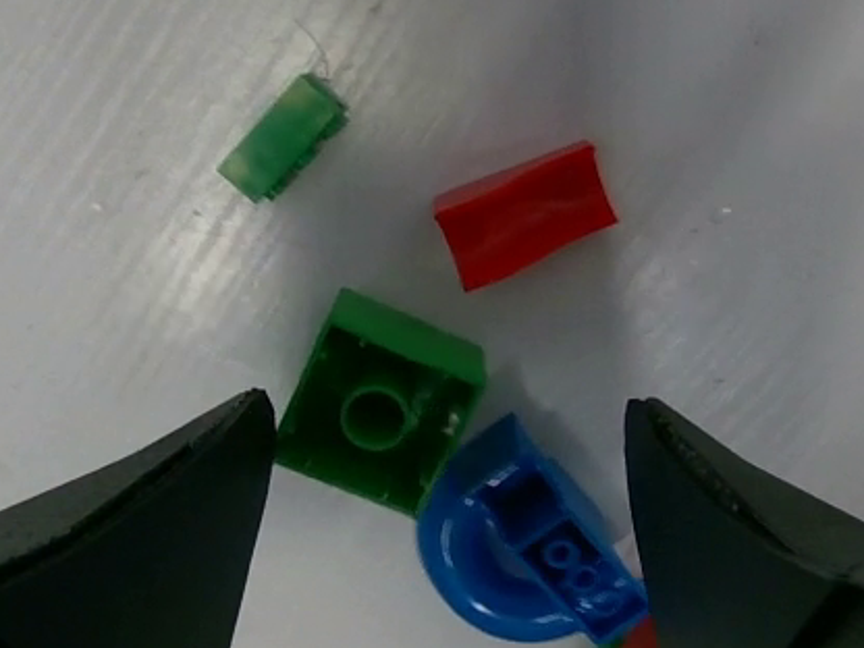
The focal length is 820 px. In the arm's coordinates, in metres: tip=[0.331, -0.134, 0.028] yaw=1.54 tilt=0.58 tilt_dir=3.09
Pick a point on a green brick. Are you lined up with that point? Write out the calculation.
Green brick: pixel (391, 385)
Spot straight below the gripper: (447, 403)
Offset right in the image: about -0.010 m
Offset up in the image: about 0.005 m
Image right, in the arm's axes = (cos(yaw), sin(yaw)) = (cos(1.54), sin(1.54)) = (0.031, 1.000)
Image up, in the arm's axes = (-sin(yaw), cos(yaw)) = (-1.000, 0.031)
Move = offset right * image right + offset up * image up = -0.010 * (0.031, 1.000) + 0.005 * (-1.000, 0.031) = (-0.005, -0.010) m
New position = tip + move = (0.331, -0.134) + (-0.005, -0.010) = (0.326, -0.144) m
Length of the move = sqrt((-0.005)^2 + (-0.010)^2) = 0.011 m
Lined up (within 0.02 m)? 0.011 < 0.02, so yes
